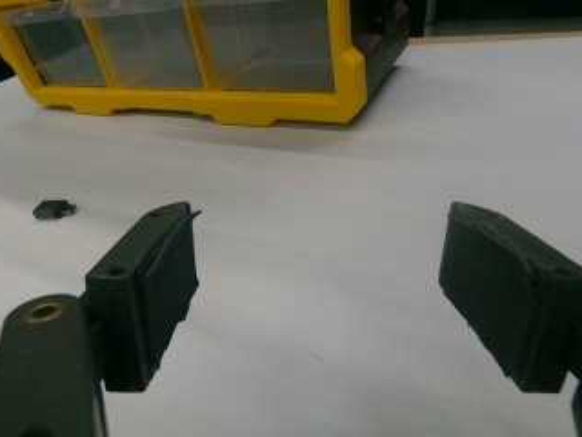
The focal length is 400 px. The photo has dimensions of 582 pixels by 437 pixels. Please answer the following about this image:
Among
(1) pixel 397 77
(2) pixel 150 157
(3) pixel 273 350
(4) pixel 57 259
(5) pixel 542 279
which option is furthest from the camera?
(1) pixel 397 77

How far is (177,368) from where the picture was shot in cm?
16.2

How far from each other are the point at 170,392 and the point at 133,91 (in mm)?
309

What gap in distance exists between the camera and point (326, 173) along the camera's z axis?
0.260 m

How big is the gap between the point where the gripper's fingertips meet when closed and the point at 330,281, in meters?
0.080

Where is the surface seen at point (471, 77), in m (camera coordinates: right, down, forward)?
(0.158, -0.123, 0.345)

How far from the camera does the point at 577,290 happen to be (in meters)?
0.068

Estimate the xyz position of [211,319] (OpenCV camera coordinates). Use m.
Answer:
(-0.036, 0.046, 0.179)

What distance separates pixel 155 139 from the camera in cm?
34.4

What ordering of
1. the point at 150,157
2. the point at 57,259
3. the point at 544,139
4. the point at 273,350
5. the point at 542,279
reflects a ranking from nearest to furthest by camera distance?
the point at 542,279 → the point at 273,350 → the point at 57,259 → the point at 544,139 → the point at 150,157

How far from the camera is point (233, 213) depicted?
24.1cm

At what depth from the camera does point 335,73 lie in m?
0.269

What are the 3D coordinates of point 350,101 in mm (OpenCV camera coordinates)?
(41, -82, 276)

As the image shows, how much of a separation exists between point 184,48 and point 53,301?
0.303 metres

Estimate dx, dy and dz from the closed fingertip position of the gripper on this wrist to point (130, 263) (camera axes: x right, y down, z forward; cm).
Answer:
(-3.7, 0.2, -4.0)

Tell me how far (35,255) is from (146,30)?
207 millimetres

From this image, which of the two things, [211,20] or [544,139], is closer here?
[544,139]

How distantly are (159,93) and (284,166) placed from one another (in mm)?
163

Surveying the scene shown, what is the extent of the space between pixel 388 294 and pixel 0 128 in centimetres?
45.8

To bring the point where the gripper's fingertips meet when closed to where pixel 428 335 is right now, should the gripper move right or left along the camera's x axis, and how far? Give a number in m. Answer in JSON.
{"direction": "right", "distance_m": 0.047}

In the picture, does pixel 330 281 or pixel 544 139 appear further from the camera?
pixel 544 139

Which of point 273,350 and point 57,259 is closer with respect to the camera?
point 273,350

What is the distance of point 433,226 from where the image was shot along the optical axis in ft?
0.677

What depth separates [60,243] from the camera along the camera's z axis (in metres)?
0.242

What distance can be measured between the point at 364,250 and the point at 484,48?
0.309 metres

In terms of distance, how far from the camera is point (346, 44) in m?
0.259

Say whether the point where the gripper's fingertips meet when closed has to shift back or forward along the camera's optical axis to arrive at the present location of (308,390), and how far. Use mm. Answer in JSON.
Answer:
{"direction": "forward", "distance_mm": 35}
